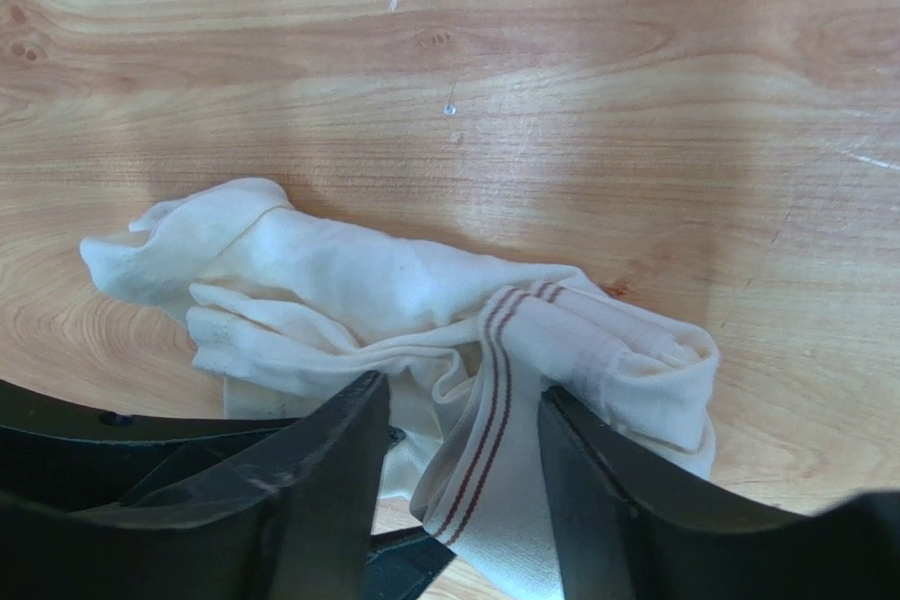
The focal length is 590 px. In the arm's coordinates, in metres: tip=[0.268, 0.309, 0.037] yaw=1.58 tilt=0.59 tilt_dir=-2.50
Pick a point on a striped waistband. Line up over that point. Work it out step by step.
Striped waistband: pixel (499, 397)
Going straight down, the gripper lands at: (461, 395)
Offset right in the image ≈ 0.012 m
Offset up in the image ≈ 0.005 m
Image right, in the arm's axes = (cos(yaw), sin(yaw)) = (cos(1.58), sin(1.58)) = (-0.009, 1.000)
Image up, in the arm's axes = (-sin(yaw), cos(yaw)) = (-1.000, -0.009)
Move = offset right * image right + offset up * image up = 0.012 * (-0.009, 1.000) + 0.005 * (-1.000, -0.009) = (-0.005, 0.012) m
Target = tip + move = (0.268, 0.309) + (-0.005, 0.012) = (0.263, 0.321) m
Length of the move = sqrt((-0.005)^2 + 0.012^2) = 0.013 m
Already lined up (within 0.02 m)? 0.013 < 0.02, so yes
